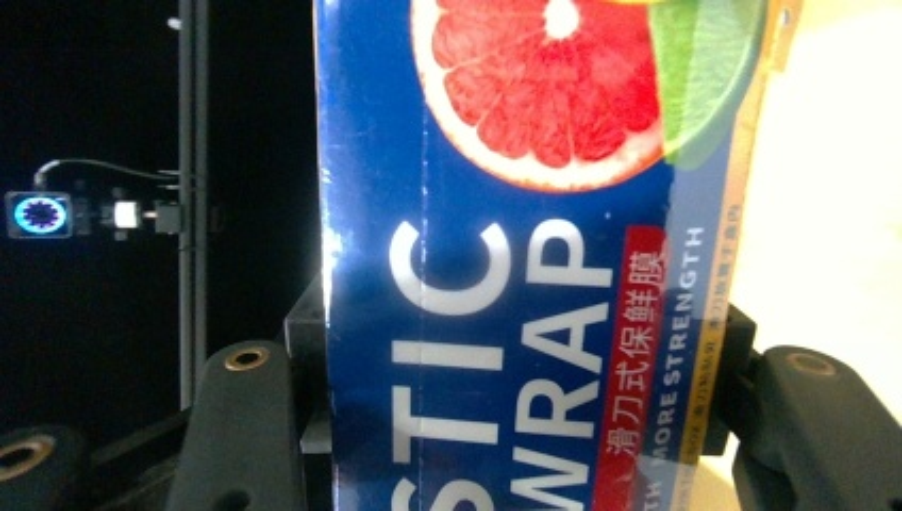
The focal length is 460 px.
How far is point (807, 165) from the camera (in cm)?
21.8
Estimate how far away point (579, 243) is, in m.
0.066
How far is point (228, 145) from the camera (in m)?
0.779
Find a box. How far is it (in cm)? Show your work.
Location: (532, 265)
Edge pixels: (324, 255), (735, 255)
Size in the image = 735 - 324 = 411 px
Real size ≈ 5.9 cm
Depth = focal length * real size / size in the image = 460 * 5.9 / 411 = 6.6 cm
